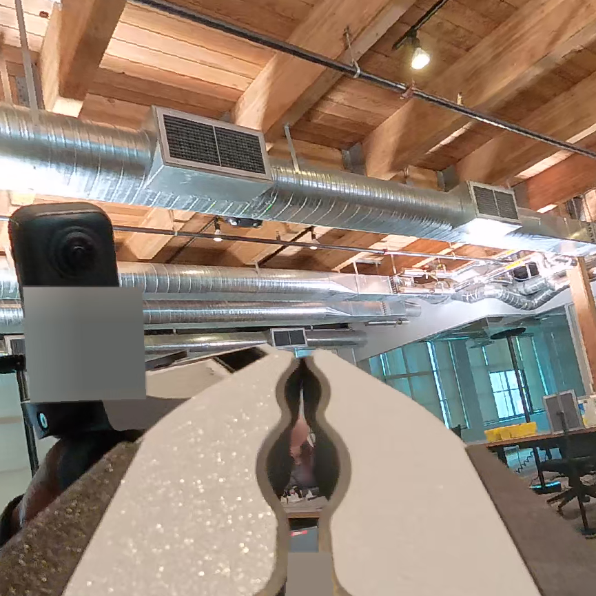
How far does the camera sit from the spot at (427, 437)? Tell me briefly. In camera coordinates, the spot at (427, 437) has a depth of 0.094 m.
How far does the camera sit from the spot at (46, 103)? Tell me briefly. In camera coordinates, the spot at (46, 103) has a depth of 3.311 m.
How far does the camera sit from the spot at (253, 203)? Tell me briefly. In camera coordinates, the spot at (253, 203) has a depth of 3.697 m.
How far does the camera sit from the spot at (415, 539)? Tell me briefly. In camera coordinates, the spot at (415, 539) has a depth of 0.073 m.
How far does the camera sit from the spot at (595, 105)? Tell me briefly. In camera coordinates, the spot at (595, 105) has a depth of 4.639 m.
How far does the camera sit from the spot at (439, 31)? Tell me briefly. In camera coordinates, the spot at (439, 31) has a depth of 3.879 m.
